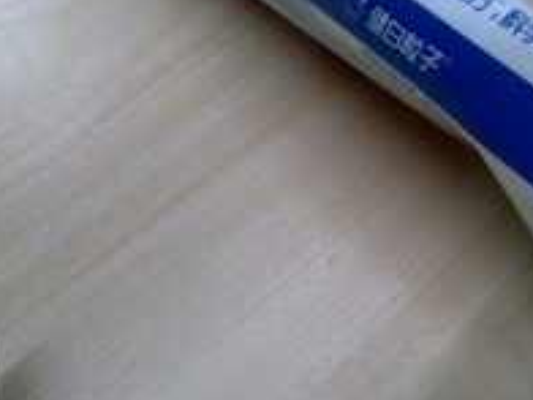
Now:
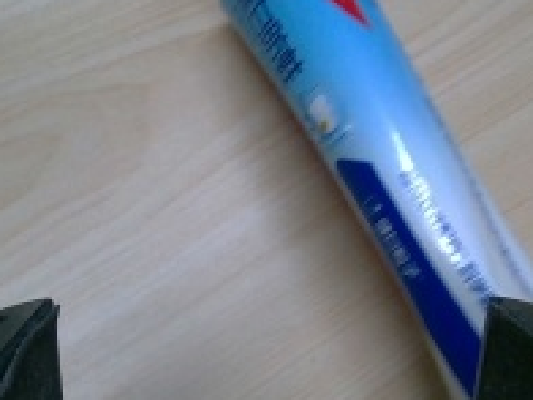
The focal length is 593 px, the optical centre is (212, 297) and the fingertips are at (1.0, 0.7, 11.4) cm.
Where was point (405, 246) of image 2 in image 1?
[415, 30]
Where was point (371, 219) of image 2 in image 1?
[356, 23]
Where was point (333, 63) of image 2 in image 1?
out of view
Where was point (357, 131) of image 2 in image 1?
out of view
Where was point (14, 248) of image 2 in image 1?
out of view
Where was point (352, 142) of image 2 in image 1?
out of view
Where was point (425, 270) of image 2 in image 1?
[455, 49]
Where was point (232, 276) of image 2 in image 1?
[202, 180]
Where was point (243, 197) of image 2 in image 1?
[202, 94]
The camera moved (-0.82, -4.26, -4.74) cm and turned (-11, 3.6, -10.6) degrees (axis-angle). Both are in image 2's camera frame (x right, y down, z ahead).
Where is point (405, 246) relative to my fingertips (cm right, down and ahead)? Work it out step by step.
In image 1: (415, 30)
Lens distortion: small
Corrected for the turn = (415, 30) rotated by (11, -3.6, 10.6) degrees = (453, -68)
Shift in y = -68 - 246 = -314 px
Pixels from centre = -68 - 297 = -365 px
Depth = (focal length * move down - pixels from centre * move ahead) / shift = (593 * (-4.26) - (-365) * (-4.74)) / (-314) = (-2526.18 - 1730.1) / (-314) = -4256.28 / (-314) = 13.6 cm
Right of the camera = (x - centre x) * depth / focal length = (405 - 212) * 13.6 / 593 = 4.4 cm
Down from the camera = (y - centre y) * depth / focal length = (246 - 297) * 13.6 / 593 = -1.2 cm
Offset = (right, down, depth) - fingertips = (4.4, -1.2, 13.6) - (1.0, 0.7, 11.4) = (3.4, -1.9, 2.2) cm
If I closed now, would that point be between the fingertips? no
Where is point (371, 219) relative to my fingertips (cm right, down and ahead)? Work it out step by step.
In image 1: (356, 23)
Lens distortion: small
Corrected for the turn = (356, 23) rotated by (11, -3.6, 10.6) degrees = (394, -91)
Shift in y = -91 - 219 = -310 px
Pixels from centre = -91 - 297 = -388 px
Depth = (focal length * move down - pixels from centre * move ahead) / shift = (593 * (-4.26) - (-388) * (-4.74)) / (-310) = (-2526.18 - 1839.12) / (-310) = -4365.3 / (-310) = 14.1 cm
Right of the camera = (x - centre x) * depth / focal length = (371 - 212) * 14.1 / 593 = 3.8 cm
Down from the camera = (y - centre y) * depth / focal length = (219 - 297) * 14.1 / 593 = -1.9 cm
Offset = (right, down, depth) - fingertips = (3.8, -1.9, 14.1) - (1.0, 0.7, 11.4) = (2.8, -2.6, 2.7) cm
If I closed now, would that point be between the fingertips? no
